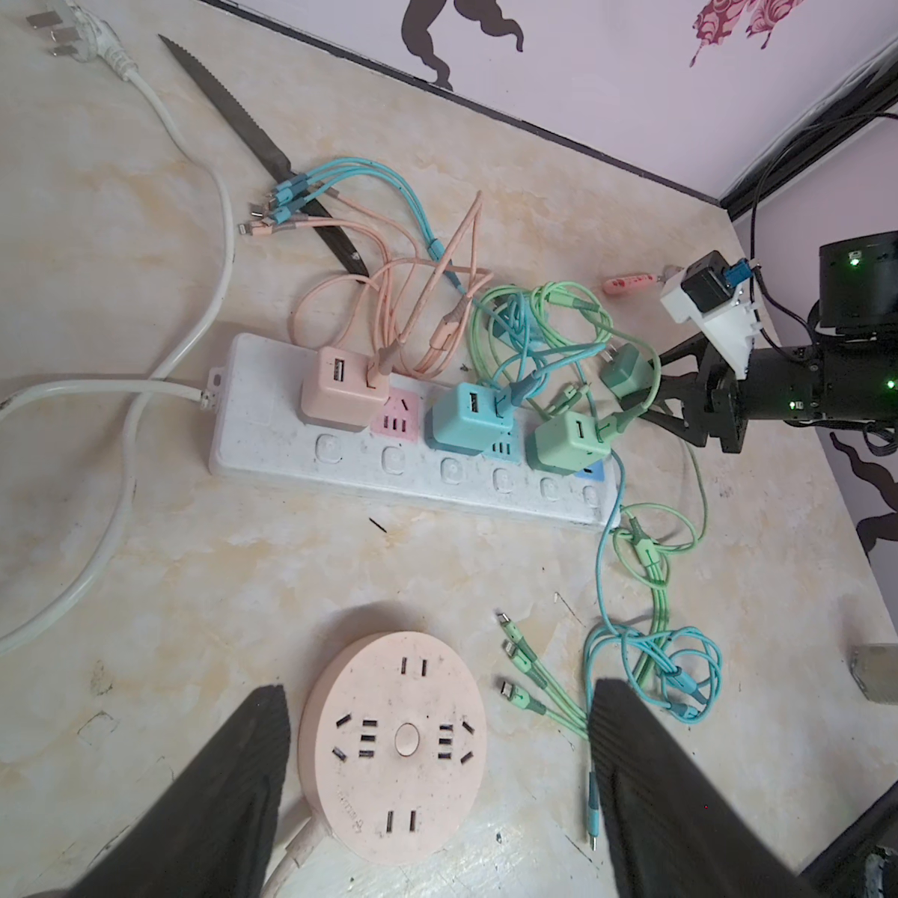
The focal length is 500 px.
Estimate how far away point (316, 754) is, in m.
0.242
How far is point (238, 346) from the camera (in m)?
0.288
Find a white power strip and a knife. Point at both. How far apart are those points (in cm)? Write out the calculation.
White power strip: at (380, 462), depth ~ 31.0 cm
Knife: at (211, 85), depth ~ 37.1 cm
Difference across the image ~ 28.9 cm
Depth difference = 37.1 - 31.0 = 6.1 cm
Distance = sqrt(difference across the image**2 + depth difference**2) = sqrt(28.9**2 + 6.1**2) = 29.5 cm
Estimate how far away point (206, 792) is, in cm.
6.7
